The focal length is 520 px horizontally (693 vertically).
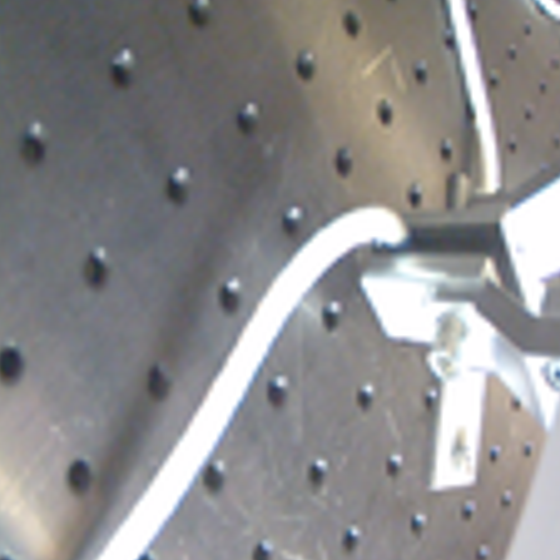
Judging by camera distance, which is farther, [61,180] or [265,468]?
[265,468]

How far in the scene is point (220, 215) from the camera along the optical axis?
128 mm

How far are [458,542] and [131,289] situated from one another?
6.04 inches

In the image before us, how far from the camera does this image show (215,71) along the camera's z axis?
0.416 ft

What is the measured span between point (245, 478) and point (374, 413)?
4.9cm

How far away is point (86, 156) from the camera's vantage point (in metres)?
0.107

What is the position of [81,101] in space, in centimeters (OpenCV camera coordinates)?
(-4.4, -2.9, 10.6)

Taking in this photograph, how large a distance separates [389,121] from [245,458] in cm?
9.3

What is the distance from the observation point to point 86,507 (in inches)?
4.21

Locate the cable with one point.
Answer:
(275, 314)

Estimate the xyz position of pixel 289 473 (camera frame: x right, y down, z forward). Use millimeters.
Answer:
(3, 40, 141)

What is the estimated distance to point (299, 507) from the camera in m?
0.143

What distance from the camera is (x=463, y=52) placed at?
192mm

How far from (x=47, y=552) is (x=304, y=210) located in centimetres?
9.3

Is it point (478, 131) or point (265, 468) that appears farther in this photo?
point (478, 131)

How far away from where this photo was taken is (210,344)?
0.126 m

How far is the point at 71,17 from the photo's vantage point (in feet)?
0.343
